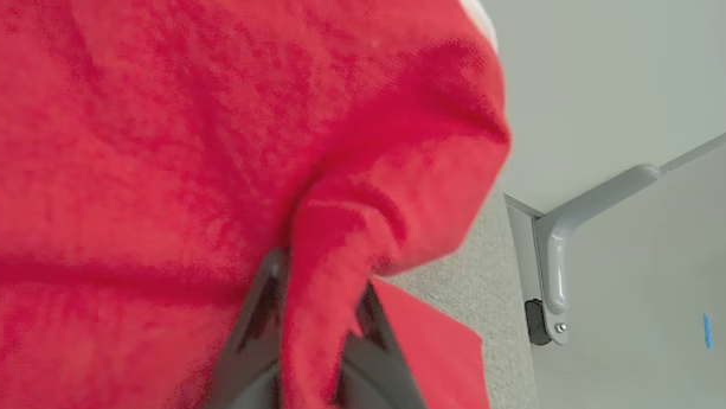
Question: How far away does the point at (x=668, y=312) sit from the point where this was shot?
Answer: 131.5 centimetres

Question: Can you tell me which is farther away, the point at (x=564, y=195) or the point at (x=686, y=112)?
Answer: the point at (x=564, y=195)

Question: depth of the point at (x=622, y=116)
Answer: 75.6 centimetres

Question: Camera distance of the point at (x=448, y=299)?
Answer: 27.7 centimetres

